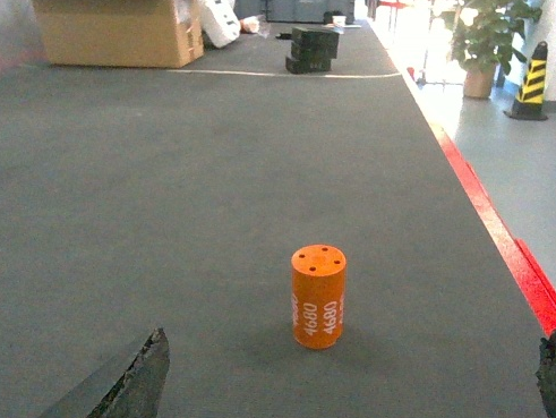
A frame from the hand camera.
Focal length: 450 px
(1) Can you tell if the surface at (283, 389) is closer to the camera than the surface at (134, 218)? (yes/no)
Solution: Yes.
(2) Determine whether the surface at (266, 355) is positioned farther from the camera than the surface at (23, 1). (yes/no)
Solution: No.
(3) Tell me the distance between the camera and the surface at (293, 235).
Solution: I'd estimate 0.565 m.
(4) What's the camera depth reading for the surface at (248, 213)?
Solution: Looks like 0.622 m.
